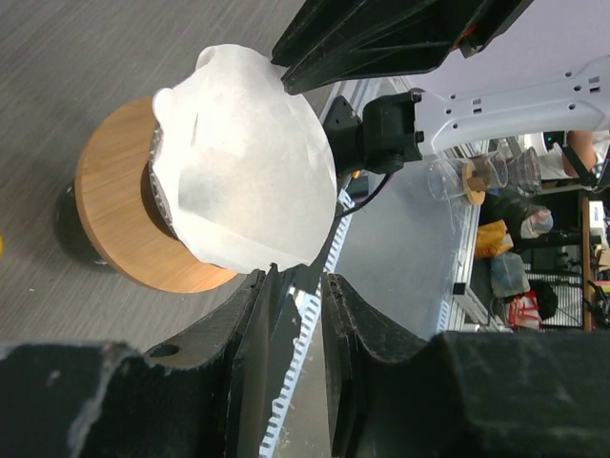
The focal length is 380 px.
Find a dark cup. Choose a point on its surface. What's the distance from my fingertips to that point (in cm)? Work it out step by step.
Where the fingertips would meet: at (297, 276), depth: about 14.9 cm
Dark cup: at (71, 229), depth: about 30.2 cm
Forward = object depth - fingertip depth = 30.2 - 14.9 = 15.3 cm
Right of the fingertips: about -18.7 cm
Down from the fingertips: about -1.9 cm
Distance = sqrt(forward^2 + right^2 + down^2) = sqrt(15.3^2 + (-18.7)^2 + (-1.9)^2) = 24.2 cm
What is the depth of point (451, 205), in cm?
86.5
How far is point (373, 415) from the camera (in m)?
0.059
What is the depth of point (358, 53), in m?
0.174
